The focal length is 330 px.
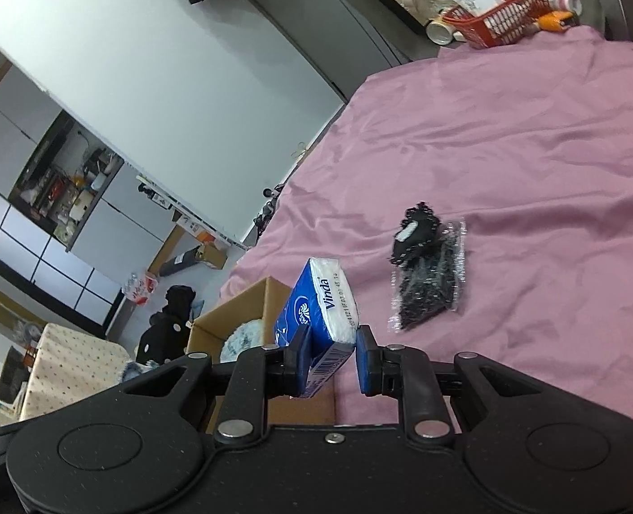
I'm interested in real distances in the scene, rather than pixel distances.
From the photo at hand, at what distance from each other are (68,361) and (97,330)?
2513mm

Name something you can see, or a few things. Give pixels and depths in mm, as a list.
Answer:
- blue Vinda tissue pack [321,304]: 134 mm

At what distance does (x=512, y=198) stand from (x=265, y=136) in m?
1.35

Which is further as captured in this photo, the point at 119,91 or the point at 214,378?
the point at 119,91

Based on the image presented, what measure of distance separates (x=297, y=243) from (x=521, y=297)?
32.5 centimetres

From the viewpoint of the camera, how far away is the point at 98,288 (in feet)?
8.45

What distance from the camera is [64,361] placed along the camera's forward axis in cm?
58.7

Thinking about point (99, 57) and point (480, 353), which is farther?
point (99, 57)

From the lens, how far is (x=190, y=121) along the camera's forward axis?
125.0cm

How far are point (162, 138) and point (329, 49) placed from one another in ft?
2.72

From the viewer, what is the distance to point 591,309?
17.4 cm

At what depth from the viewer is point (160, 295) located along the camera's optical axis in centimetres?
213.1

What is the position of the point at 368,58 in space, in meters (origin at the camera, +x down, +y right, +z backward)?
(-0.842, 0.211, -1.234)

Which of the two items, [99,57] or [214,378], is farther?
[99,57]

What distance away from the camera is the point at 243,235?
1517 millimetres

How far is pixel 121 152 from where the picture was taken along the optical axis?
113.7 centimetres

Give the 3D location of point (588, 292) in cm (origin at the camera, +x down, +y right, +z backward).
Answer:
(2.6, 19.4, -18.1)

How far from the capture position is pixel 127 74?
1040mm
